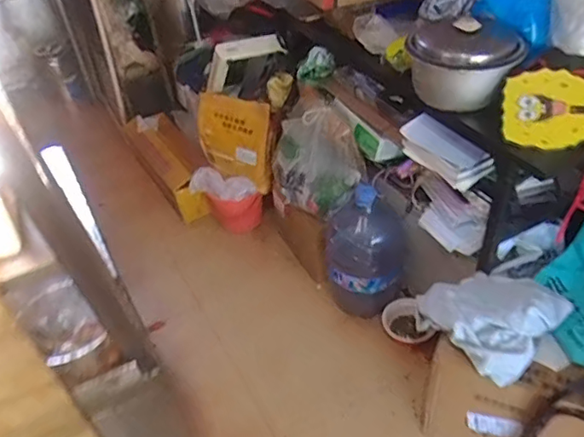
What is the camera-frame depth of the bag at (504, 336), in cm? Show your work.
Edges: (418, 296), (523, 374)
Actual span across the view ≈ 31.3 cm
Apparent span = √((523 − 418)² + (374 − 296)²) = 131 px
Focal length ≈ 530 px
Depth = focal length × actual span ÷ apparent span = 530 × 31.3 ÷ 131 = 126.6 cm
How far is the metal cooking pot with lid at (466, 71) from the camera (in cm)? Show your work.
Edges: (406, 48), (529, 48)
Actual span across the view ≈ 28.2 cm
Apparent span = 529 − 406 = 123 px
Depth = focal length × actual span ÷ apparent span = 530 × 28.2 ÷ 123 = 121.5 cm
